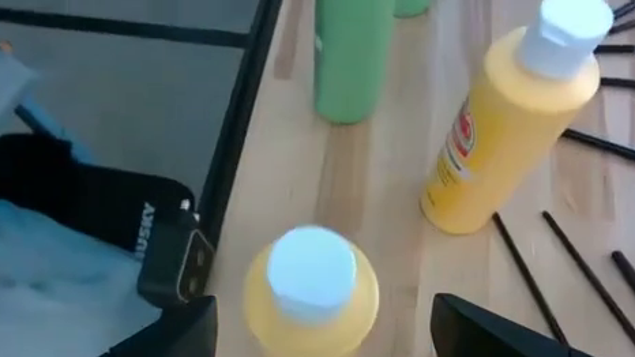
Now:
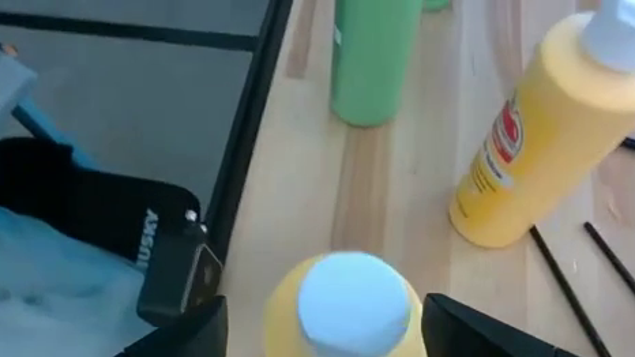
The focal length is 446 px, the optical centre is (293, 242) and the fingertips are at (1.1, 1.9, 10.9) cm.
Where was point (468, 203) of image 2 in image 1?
[434, 194]
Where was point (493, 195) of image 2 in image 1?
[455, 186]
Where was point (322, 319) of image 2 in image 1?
[288, 282]
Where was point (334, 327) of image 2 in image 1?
[298, 288]
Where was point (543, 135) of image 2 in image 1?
[491, 134]
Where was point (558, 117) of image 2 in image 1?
[502, 118]
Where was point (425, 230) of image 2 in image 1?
[399, 218]
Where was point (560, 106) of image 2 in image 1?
[504, 109]
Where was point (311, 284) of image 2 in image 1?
[278, 254]
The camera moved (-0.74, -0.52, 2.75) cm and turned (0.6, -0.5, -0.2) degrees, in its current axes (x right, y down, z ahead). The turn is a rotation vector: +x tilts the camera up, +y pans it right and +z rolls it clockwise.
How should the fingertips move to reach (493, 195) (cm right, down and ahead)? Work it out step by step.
Match in image 1: (455, 186)
Lens distortion: small
Corrected for the turn = (455, 186) rotated by (-0.6, 0.5, 0.2) degrees = (459, 191)
Shift in x = 459 − 493 = -34 px
Pixels from centre = 459 − 293 = 166 px
Depth = (focal length × move right − pixels from centre × move ahead) ÷ shift = (446 × (-0.74) − 166 × 2.75) ÷ (-34) = (-330.04 − 456.5) ÷ (-34) = -786.54 ÷ (-34) = 23.1 cm
Right of the camera = (x − centre x) × depth ÷ focal length = (493 − 293) × 23.1 ÷ 446 = 10.4 cm
Down from the camera = (y − centre y) × depth ÷ focal length = (195 − 242) × 23.1 ÷ 446 = -2.4 cm
Offset = (right, down, depth) − fingertips = (10.4, -2.4, 23.1) − (1.1, 1.9, 10.9) = (9.3, -4.3, 12.2) cm
Between the fingers? no
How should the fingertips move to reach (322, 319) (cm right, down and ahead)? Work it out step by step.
Match in image 1: (288, 282)
Lens distortion: small
Corrected for the turn = (288, 282) rotated by (-0.6, 0.5, 0.2) degrees = (292, 287)
Shift in y = 287 − 319 = -32 px
Pixels from centre = 287 − 242 = 45 px
Depth = (focal length × move down − pixels from centre × move ahead) ÷ shift = (446 × (-0.52) − 45 × 2.75) ÷ (-32) = (-231.92 − 123.75) ÷ (-32) = -355.67 ÷ (-32) = 11.1 cm
Right of the camera = (x − centre x) × depth ÷ focal length = (322 − 293) × 11.1 ÷ 446 = 0.7 cm
Down from the camera = (y − centre y) × depth ÷ focal length = (319 − 242) × 11.1 ÷ 446 = 1.9 cm
Offset = (right, down, depth) − fingertips = (0.7, 1.9, 11.1) − (1.1, 1.9, 10.9) = (-0.4, 0.0, 0.2) cm
Between the fingers? yes
